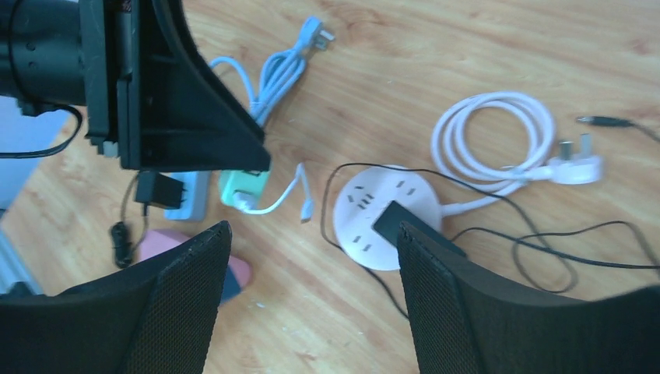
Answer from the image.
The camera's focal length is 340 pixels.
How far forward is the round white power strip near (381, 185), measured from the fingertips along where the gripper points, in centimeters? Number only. 12.9
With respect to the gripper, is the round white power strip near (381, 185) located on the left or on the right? right
